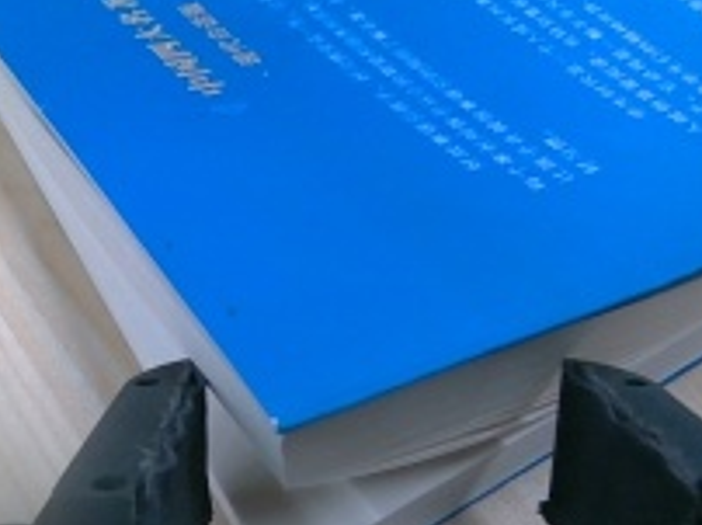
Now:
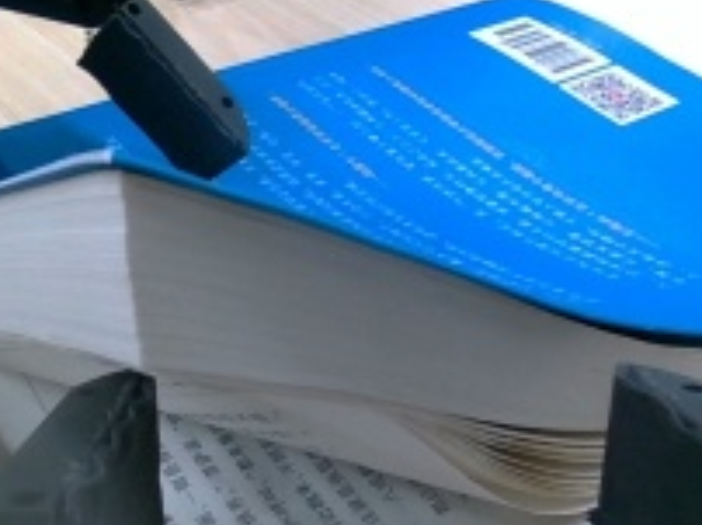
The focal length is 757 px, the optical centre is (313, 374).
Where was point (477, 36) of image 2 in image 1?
out of view
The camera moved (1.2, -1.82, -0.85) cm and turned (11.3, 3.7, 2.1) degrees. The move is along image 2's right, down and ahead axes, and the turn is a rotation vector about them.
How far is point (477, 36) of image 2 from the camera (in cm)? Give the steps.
Match in image 1: out of view, so can't triangulate
Depth ≈ 24.4 cm
